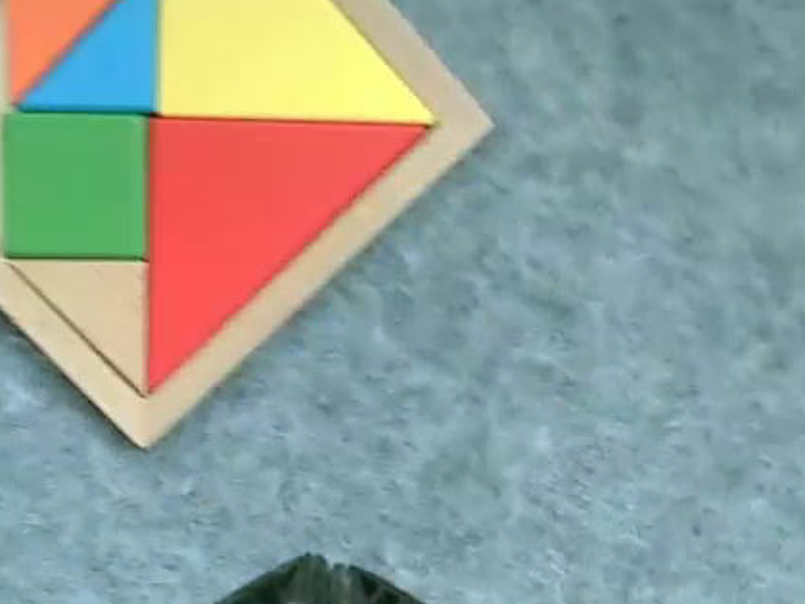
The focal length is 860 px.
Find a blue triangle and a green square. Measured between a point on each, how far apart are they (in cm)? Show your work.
Blue triangle: pixel (106, 73), depth ≈ 21.0 cm
Green square: pixel (71, 167), depth ≈ 21.2 cm
Difference across the image ≈ 2.4 cm
Depth difference = 21.2 − 21.0 = 0.2 cm
Straight-line distance = √(difference across the image² + depth difference²) = √(2.4² + 0.2²) = 2.4 cm
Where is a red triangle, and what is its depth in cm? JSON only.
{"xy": [246, 192], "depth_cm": 21.4}
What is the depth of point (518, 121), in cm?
22.3
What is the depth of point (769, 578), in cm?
24.1
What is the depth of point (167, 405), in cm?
22.2
